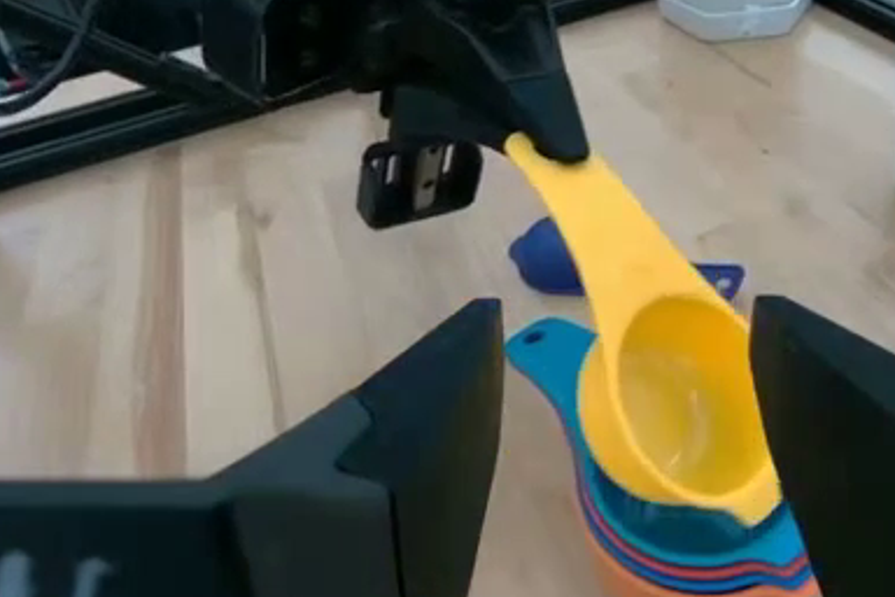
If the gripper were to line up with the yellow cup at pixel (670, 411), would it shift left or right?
right
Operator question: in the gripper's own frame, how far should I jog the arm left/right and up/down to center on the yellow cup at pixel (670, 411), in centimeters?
2.7 to the right, 9.1 down
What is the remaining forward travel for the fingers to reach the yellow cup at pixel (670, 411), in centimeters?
10.3
